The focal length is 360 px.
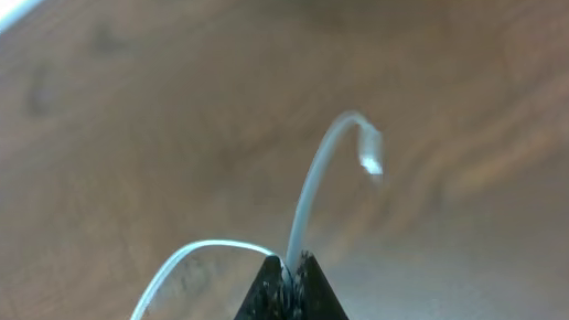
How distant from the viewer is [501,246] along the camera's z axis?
26.1 cm

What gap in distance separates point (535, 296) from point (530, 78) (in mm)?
157

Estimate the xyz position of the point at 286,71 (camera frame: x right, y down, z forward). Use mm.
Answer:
(1, -74, 298)

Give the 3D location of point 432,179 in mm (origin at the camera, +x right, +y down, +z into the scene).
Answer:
(112, 15, 272)

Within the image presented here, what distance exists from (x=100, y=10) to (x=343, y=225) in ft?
0.982

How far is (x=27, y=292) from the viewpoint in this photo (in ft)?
1.120

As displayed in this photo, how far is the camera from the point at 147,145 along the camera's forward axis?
32.1 centimetres

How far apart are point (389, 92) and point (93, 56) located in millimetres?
274

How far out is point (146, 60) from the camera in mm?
325

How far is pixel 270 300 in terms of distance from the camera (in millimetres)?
69

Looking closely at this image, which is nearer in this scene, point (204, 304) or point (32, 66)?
point (204, 304)

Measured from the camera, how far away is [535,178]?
258mm

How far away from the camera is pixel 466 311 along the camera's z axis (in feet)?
0.865

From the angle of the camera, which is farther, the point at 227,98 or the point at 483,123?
the point at 227,98

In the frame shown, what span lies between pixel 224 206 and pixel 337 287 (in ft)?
0.372

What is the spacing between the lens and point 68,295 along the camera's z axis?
332 mm

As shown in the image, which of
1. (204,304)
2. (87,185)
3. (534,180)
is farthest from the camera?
(87,185)

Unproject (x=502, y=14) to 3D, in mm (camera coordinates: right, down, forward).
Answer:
(162, -108, 266)

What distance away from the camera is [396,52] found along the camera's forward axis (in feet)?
0.921

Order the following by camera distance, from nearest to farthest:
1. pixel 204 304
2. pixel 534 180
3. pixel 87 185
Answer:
pixel 534 180 → pixel 204 304 → pixel 87 185

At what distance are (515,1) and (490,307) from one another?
8.89 inches

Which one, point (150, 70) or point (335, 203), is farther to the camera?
point (150, 70)

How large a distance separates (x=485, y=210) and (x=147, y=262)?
0.281 meters
